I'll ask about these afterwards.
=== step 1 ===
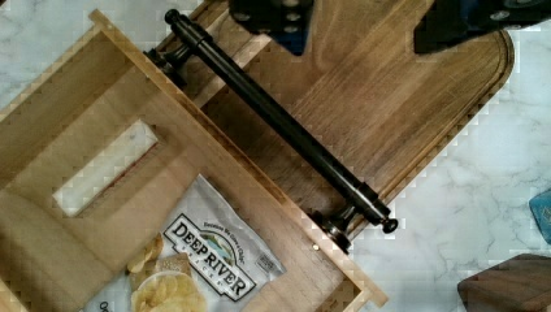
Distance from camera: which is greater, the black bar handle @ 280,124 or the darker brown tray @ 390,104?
Of the black bar handle @ 280,124 and the darker brown tray @ 390,104, the more remote from the camera is the darker brown tray.
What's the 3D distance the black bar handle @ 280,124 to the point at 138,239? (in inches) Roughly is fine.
Measured point to point, the black bar handle @ 280,124 and the point at 138,239 are 8 inches apart.
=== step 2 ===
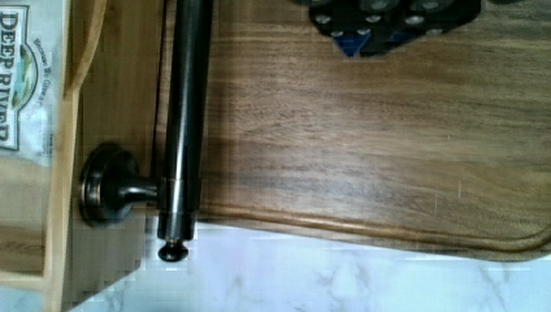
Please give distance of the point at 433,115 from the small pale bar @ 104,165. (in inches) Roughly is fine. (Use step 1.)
A string stretched from the point at 433,115 to the small pale bar @ 104,165 would measure 14 inches.
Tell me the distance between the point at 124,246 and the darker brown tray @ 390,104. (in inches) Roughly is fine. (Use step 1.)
The direct distance between the point at 124,246 and the darker brown tray @ 390,104 works out to 13 inches.
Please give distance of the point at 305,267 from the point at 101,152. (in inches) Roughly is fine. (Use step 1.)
The point at 101,152 lies at a distance from the point at 305,267 of about 9 inches.
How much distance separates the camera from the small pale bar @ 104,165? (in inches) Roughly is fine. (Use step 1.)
From the lens, the small pale bar @ 104,165 is about 16 inches away.
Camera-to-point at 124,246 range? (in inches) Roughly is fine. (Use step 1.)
In camera coordinates, the point at 124,246 has a depth of 16 inches.
